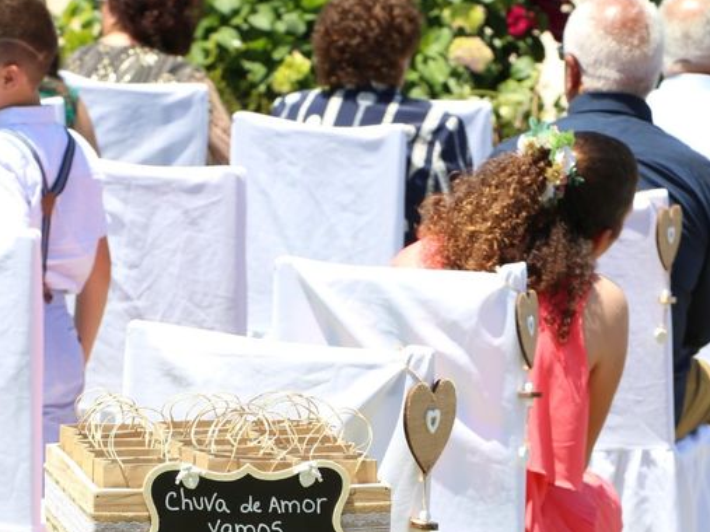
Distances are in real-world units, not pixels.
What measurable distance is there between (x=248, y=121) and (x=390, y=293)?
4.31 meters

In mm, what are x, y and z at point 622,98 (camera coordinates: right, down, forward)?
(686, -429, 10109)

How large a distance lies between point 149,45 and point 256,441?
7465mm

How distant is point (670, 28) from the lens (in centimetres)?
1176

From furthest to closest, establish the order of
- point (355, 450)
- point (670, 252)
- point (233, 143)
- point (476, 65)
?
point (476, 65), point (233, 143), point (670, 252), point (355, 450)

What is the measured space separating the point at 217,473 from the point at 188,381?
50.1 inches

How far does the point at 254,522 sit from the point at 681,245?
449 cm

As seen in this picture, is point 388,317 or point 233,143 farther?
point 233,143

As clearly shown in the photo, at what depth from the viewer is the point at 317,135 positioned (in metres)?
11.3

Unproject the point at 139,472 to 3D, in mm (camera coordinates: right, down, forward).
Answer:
(-302, 289, 5524)

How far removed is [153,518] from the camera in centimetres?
542

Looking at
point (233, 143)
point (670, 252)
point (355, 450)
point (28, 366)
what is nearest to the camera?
point (355, 450)

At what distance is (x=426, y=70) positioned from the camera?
17.2 m

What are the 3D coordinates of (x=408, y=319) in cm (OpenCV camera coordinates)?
(10, 10, 715)

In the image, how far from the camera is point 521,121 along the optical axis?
17327 mm

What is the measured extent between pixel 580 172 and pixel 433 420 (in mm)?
1580

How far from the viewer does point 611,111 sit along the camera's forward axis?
1009 cm

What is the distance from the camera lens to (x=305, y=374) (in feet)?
21.7

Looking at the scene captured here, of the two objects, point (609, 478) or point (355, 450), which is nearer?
point (355, 450)

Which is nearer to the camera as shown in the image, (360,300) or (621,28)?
(360,300)

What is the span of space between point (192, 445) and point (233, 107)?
38.1 feet

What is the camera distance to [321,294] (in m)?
7.25

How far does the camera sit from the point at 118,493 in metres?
5.43
